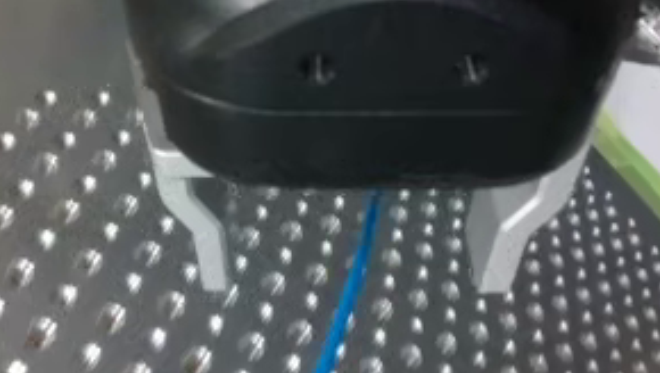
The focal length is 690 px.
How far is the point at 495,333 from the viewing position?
277 millimetres

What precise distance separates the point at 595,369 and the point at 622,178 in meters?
0.177

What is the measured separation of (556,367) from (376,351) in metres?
0.088

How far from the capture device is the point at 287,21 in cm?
7.4

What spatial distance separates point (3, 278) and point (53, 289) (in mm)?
13

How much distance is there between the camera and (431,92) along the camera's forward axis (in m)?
0.081

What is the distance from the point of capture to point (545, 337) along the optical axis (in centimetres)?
29.1

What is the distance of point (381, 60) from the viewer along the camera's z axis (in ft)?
0.255

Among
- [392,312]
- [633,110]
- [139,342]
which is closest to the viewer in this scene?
[139,342]

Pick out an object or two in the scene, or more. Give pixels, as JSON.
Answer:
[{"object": "blue cable", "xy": [333, 340]}]

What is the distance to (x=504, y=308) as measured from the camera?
0.291 m

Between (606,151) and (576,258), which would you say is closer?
(576,258)

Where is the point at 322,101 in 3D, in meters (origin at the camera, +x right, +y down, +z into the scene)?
(-0.001, -0.010, 0.082)

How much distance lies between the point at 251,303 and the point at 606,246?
0.731 feet

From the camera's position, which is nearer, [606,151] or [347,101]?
[347,101]

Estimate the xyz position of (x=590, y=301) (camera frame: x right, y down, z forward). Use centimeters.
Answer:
(12.2, 5.4, 32.6)

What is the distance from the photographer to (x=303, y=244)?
257 mm

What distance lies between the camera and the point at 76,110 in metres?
0.247
